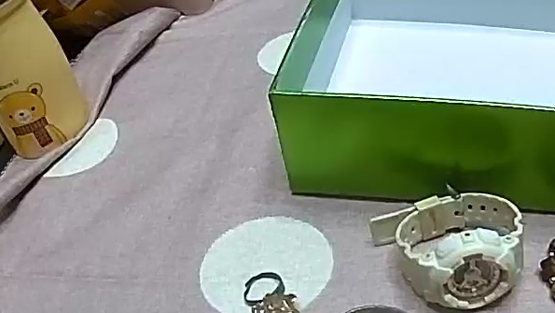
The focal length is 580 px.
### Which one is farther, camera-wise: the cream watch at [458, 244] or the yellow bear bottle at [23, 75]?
the yellow bear bottle

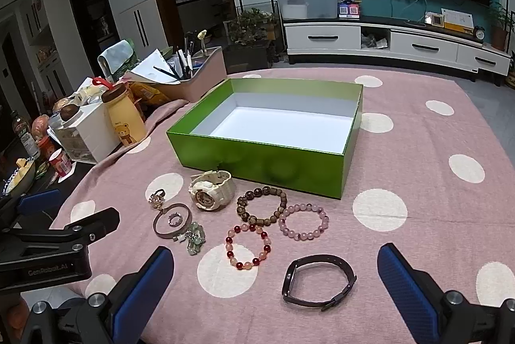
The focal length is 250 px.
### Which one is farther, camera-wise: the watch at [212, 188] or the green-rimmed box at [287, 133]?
the green-rimmed box

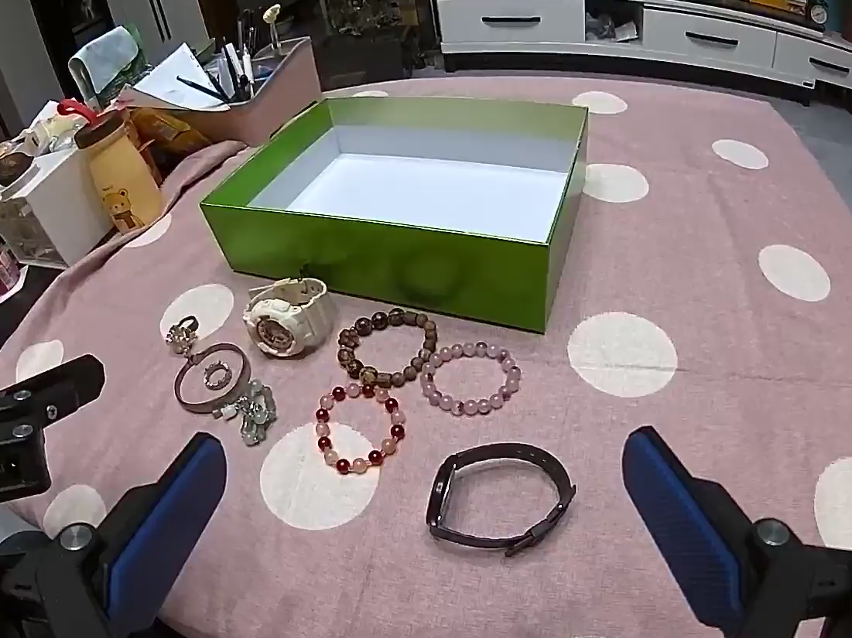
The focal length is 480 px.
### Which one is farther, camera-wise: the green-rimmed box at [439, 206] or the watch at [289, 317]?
the green-rimmed box

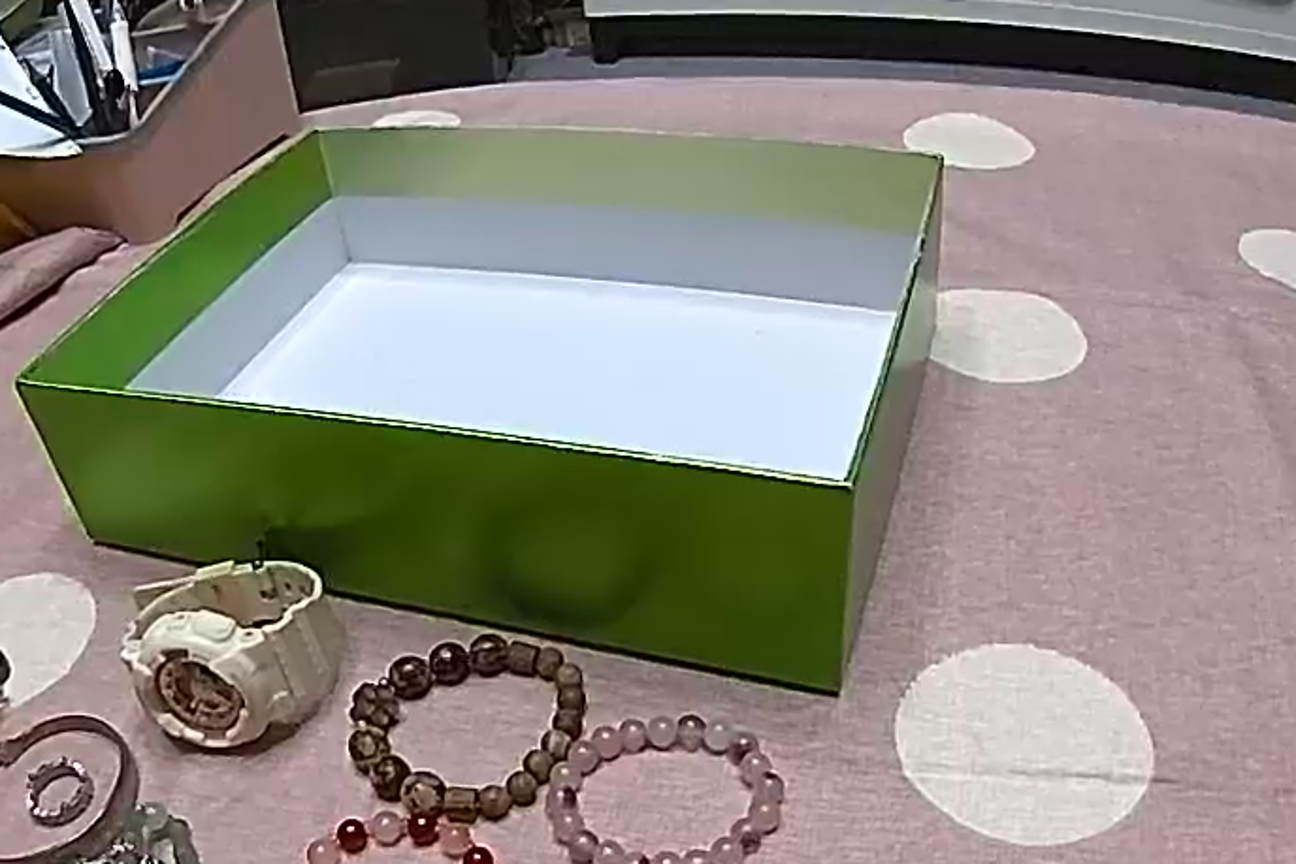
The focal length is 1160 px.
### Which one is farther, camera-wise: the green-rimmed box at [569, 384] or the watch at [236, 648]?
the green-rimmed box

